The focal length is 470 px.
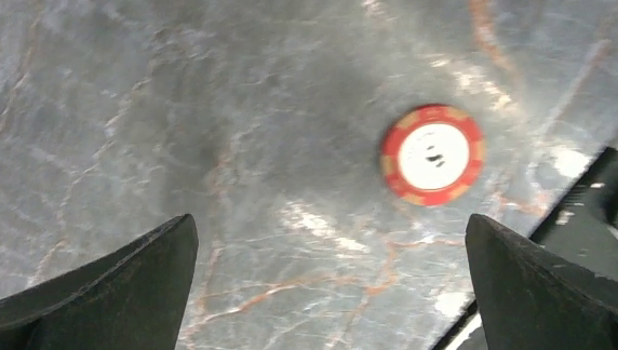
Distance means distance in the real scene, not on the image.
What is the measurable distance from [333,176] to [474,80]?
6.3 cm

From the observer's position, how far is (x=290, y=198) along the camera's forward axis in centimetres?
17.9

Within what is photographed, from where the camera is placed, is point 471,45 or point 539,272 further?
point 471,45

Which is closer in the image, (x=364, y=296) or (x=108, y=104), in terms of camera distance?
(x=108, y=104)

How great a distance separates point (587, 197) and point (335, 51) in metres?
0.123

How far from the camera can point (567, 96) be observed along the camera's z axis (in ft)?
0.569

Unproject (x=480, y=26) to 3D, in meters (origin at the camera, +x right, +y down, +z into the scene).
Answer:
(0.061, -0.053, 0.162)

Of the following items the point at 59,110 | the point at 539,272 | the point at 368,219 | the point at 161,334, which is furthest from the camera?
the point at 368,219

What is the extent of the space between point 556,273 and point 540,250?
0.053 feet

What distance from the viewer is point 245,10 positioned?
6.10 inches

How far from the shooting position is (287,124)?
16.9 centimetres

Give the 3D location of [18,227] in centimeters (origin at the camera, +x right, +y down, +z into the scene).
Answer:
(-10.4, 1.9, 17.5)

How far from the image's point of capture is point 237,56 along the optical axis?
0.524ft

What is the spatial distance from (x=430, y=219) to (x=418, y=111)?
0.149 feet

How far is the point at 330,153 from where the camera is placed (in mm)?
174

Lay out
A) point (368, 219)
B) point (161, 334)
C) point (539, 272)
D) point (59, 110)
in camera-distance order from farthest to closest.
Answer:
point (368, 219) → point (59, 110) → point (161, 334) → point (539, 272)

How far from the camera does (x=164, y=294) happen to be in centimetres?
12.3

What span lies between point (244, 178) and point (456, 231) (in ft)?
0.290

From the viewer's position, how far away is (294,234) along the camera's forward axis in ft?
0.605

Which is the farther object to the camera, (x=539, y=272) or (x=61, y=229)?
(x=61, y=229)

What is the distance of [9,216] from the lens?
0.173m

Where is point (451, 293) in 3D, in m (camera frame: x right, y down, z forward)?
(0.062, 0.051, 0.200)

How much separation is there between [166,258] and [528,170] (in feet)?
0.460
